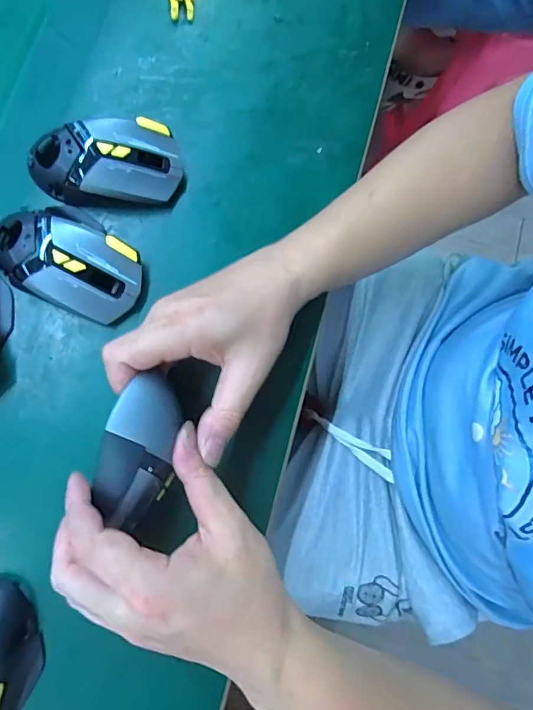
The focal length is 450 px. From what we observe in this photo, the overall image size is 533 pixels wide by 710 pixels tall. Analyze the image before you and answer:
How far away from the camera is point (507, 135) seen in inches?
12.47

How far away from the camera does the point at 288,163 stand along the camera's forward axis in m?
0.37

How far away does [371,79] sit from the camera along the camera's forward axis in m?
0.37

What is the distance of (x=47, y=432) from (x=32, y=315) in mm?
90

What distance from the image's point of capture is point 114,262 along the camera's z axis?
31.5 cm

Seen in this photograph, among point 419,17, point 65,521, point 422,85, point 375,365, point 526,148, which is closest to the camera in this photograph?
point 65,521

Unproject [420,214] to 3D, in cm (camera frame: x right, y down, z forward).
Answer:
(11.0, -10.3, 32.3)

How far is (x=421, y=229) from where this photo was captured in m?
0.33

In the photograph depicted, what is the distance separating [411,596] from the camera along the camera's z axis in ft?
1.49

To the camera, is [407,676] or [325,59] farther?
[325,59]

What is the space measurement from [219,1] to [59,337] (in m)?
0.33

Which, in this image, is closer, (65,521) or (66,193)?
(65,521)

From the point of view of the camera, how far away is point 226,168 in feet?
1.18

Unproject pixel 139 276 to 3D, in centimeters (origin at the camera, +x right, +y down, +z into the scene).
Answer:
(-9.7, -6.0, 32.5)

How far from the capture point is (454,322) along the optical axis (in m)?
0.45

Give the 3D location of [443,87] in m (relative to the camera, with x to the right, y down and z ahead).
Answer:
(0.339, -0.517, 0.836)

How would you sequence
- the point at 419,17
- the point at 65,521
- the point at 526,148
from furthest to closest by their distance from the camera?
1. the point at 419,17
2. the point at 526,148
3. the point at 65,521

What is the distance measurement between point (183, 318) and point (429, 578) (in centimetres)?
34.2

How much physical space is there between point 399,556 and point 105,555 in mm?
306

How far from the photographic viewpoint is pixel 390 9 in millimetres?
377

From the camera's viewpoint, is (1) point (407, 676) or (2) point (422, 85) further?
(2) point (422, 85)

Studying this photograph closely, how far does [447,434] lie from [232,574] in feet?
0.74

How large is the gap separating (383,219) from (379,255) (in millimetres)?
30
